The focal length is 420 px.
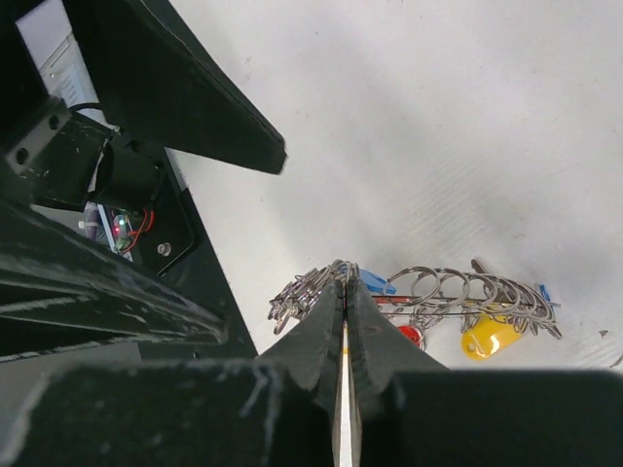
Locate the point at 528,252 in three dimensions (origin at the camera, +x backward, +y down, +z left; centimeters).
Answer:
(-27.0, 1.3, -14.6)

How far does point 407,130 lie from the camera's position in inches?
13.05

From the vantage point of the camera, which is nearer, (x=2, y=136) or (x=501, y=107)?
(x=2, y=136)

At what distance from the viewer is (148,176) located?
17.76 inches

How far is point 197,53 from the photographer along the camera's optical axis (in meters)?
0.147

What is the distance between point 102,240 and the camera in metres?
0.502

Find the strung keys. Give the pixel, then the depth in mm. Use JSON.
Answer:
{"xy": [491, 337], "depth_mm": 269}

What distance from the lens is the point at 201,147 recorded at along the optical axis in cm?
17.1

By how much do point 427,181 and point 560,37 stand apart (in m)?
0.138

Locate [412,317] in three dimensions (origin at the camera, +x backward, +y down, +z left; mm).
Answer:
(-297, 61, -73)

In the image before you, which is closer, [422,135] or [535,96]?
[535,96]

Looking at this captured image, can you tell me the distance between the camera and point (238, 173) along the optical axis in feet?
1.356

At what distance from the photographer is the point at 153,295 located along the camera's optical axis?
0.112 metres

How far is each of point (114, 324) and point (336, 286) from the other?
64 millimetres

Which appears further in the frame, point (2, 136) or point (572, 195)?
point (572, 195)

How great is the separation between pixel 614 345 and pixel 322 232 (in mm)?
221

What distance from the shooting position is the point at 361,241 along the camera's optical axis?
0.334 metres

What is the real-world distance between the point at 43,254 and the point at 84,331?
35 mm
